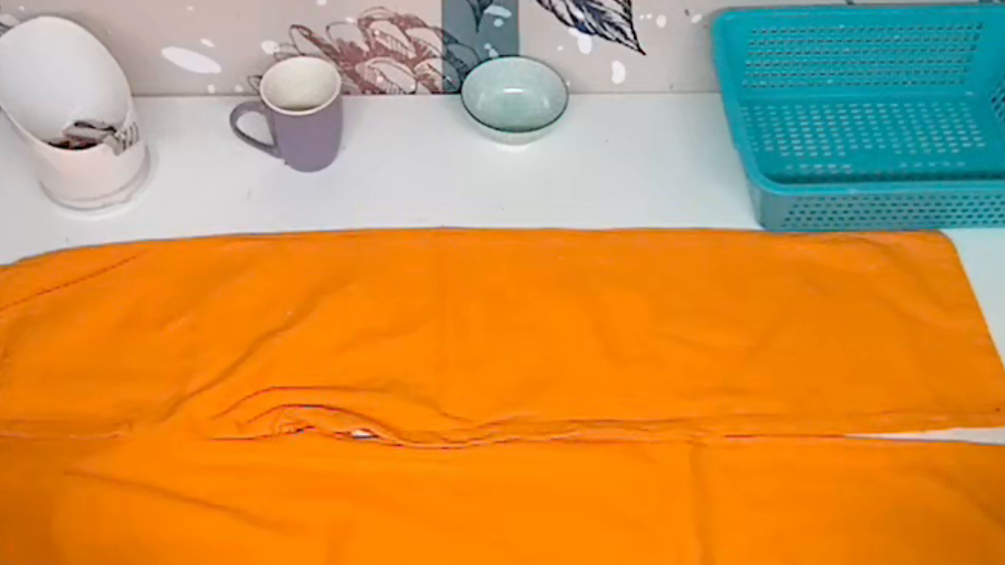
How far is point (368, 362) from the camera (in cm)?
103.2
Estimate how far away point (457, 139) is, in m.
1.20
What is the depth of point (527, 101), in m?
1.21
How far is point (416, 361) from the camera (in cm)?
103.2
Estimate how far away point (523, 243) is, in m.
1.13
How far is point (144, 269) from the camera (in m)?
1.09
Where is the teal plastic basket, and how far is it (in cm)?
(886, 115), 123.6 cm
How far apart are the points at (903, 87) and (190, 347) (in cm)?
82.2
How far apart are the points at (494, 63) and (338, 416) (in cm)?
44.6
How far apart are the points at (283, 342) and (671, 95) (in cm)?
53.4
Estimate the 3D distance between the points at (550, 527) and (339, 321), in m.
0.27
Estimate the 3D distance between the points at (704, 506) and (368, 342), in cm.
33.2
